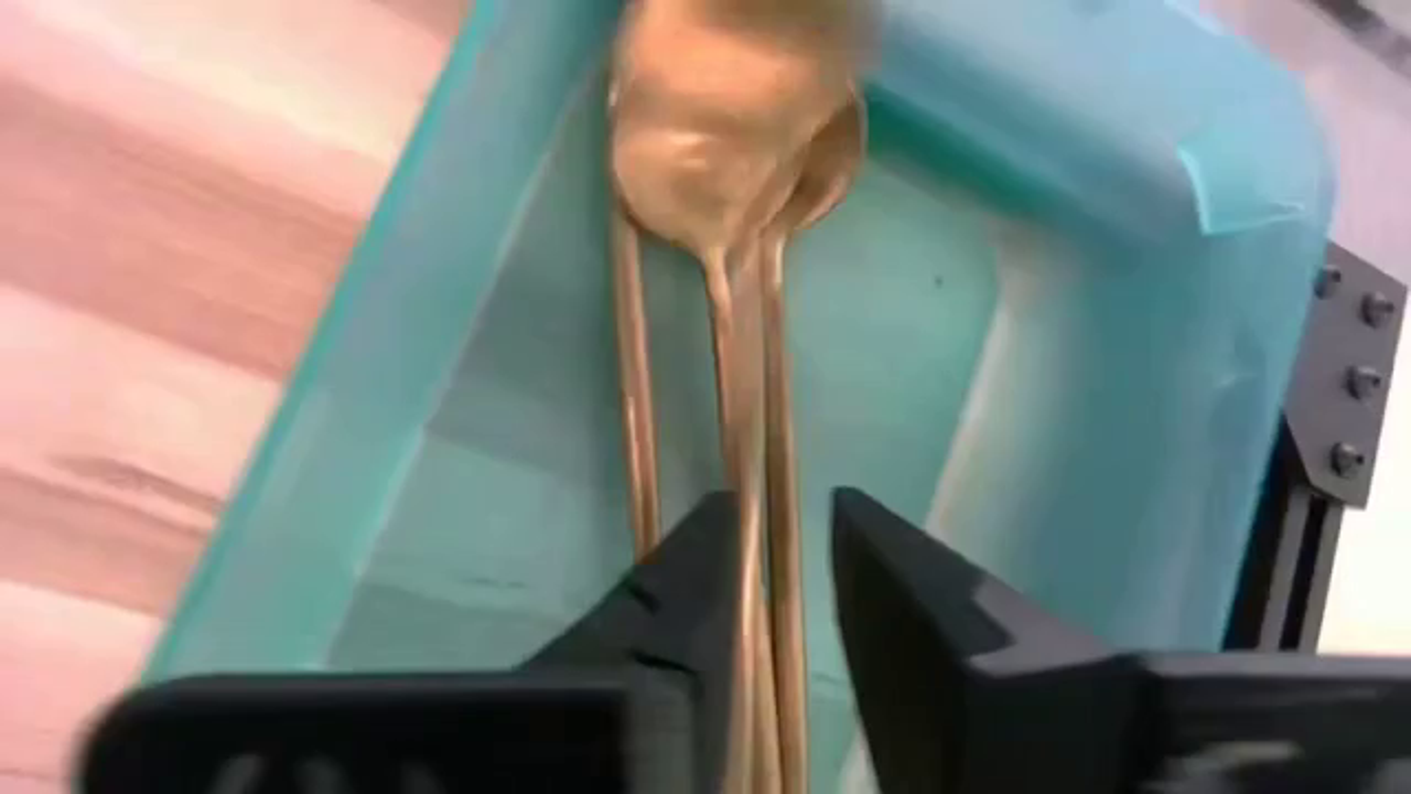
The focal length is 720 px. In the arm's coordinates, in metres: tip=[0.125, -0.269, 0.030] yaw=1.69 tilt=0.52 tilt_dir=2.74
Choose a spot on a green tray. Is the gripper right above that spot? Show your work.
Green tray: pixel (1059, 378)
Where the gripper would land: (713, 505)
Gap right in the picture: about 0.085 m
Gap up in the picture: about 0.029 m
Picture right, in the arm's axes = (cos(yaw), sin(yaw)) = (cos(1.69), sin(1.69)) = (-0.119, 0.993)
Picture up, in the arm's axes = (-sin(yaw), cos(yaw)) = (-0.993, -0.119)
Move = gap right * picture right + gap up * picture up = 0.085 * (-0.119, 0.993) + 0.029 * (-0.993, -0.119) = (-0.039, 0.081) m
Goal = tip + move = (0.125, -0.269) + (-0.039, 0.081) = (0.086, -0.188) m
Distance to move = sqrt((-0.039)^2 + 0.081^2) = 0.090 m
Lined up (within 0.02 m)? 0.090 >= 0.02, so no
